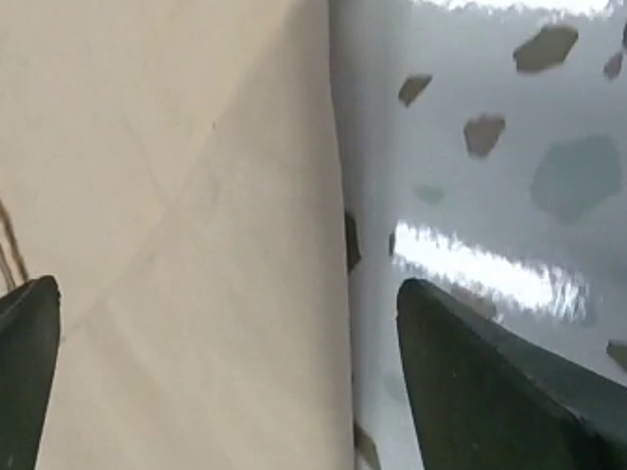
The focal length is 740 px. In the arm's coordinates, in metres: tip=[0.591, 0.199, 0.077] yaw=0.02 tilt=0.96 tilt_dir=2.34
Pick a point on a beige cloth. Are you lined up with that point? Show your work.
Beige cloth: pixel (103, 45)
Where the gripper would land if lowered straight down: (388, 240)
Error right in the image: about -0.111 m
Error up in the image: about 0.048 m
Image right, in the arm's axes = (cos(yaw), sin(yaw)) = (cos(0.02), sin(0.02)) = (1.000, 0.020)
Image up, in the arm's axes = (-sin(yaw), cos(yaw)) = (-0.020, 1.000)
Move = error right * image right + error up * image up = -0.111 * (1.000, 0.020) + 0.048 * (-0.020, 1.000) = (-0.112, 0.046) m
Target = tip + move = (0.591, 0.199) + (-0.112, 0.046) = (0.479, 0.245) m
Distance to move = sqrt((-0.112)^2 + 0.046^2) = 0.121 m
Lined up (within 0.02 m)? 0.121 >= 0.02, so no
